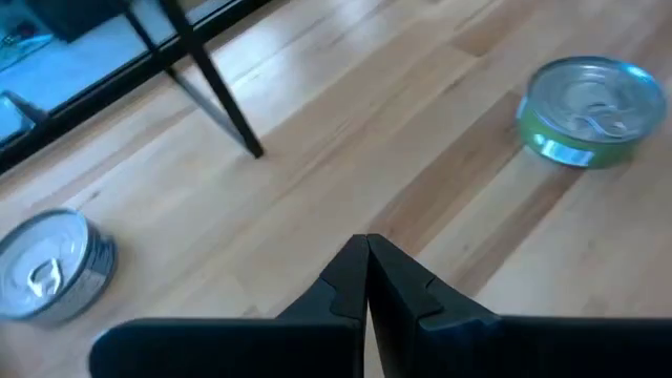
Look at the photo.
Question: Which one is less deep in the scene, the point at [217, 133] or the point at [40, 252]?
Answer: point at [40, 252]

Question: From the camera, how far is the tin seen at [593, 110]? I need it in cm. Number only.
Answer: 23.9

Question: I'm trying to tell which is farther from the camera, the point at [181, 105] or the point at [609, 92].
Answer: point at [181, 105]

Question: Is the point at [592, 64] at less than 10cm from the camera? True or false?
Answer: false

Question: If you measured straight from the point at [217, 133] to the tin seen at [593, 110] with a ruler, what would you get? I need it in cm. Number only.
Answer: 31.3

Question: Estimate how far from the lens the point at [526, 100] is. I need it in cm. Number only.
Answer: 25.6

Question: Roughly how far is the point at [181, 105] from the point at [592, 64] in the actual scene? I need it in cm. Number only.
Answer: 37.9

Question: Guess how far the point at [193, 313] is from the lens. I need it in cm. Number only.
Answer: 24.3

